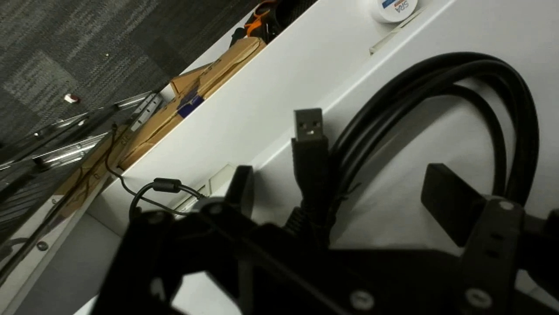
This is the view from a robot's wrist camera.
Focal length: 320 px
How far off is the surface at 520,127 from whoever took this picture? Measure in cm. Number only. 16.6
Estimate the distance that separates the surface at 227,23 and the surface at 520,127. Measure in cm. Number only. 137.2
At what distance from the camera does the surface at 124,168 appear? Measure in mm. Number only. 555
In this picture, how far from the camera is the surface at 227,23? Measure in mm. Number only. 1368
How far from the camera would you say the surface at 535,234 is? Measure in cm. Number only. 11.2
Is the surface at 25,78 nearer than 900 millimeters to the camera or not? No.
